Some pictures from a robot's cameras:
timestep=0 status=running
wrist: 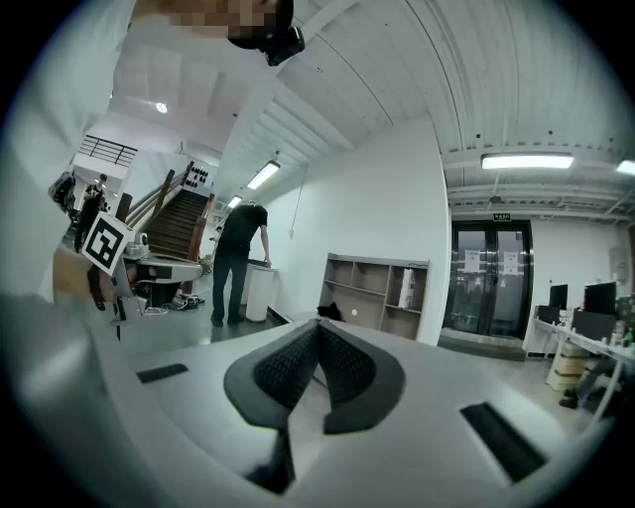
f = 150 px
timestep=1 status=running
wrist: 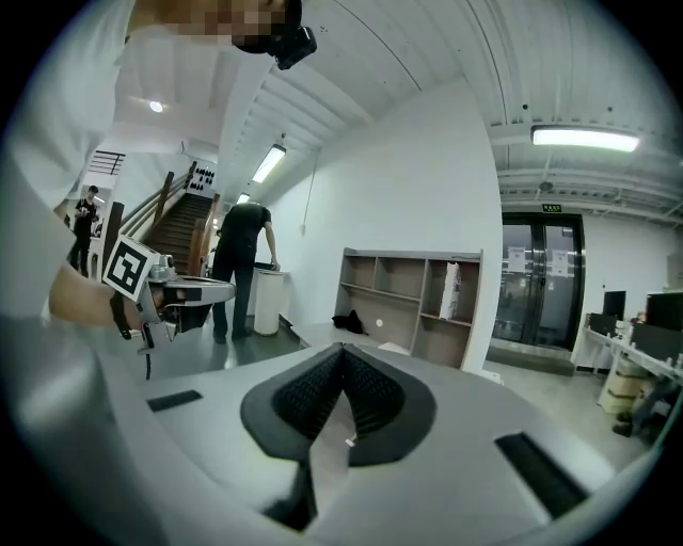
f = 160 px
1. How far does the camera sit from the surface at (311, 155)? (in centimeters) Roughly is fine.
227 cm
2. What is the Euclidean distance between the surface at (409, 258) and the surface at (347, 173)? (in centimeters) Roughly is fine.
120 cm
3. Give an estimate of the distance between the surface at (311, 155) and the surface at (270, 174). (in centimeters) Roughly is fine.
128 cm
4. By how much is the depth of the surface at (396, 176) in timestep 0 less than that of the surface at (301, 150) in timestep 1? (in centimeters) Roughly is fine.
99 cm
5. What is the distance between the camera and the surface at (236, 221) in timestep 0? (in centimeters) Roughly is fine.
154 cm
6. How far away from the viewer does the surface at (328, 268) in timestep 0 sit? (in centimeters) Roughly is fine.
146 cm
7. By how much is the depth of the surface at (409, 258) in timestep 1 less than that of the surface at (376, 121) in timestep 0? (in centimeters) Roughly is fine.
51 cm
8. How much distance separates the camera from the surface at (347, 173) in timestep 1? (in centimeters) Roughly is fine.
154 cm
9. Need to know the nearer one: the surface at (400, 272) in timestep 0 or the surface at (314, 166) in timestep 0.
The surface at (400, 272) in timestep 0
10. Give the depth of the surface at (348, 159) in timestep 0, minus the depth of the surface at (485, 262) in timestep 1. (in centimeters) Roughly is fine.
110 cm
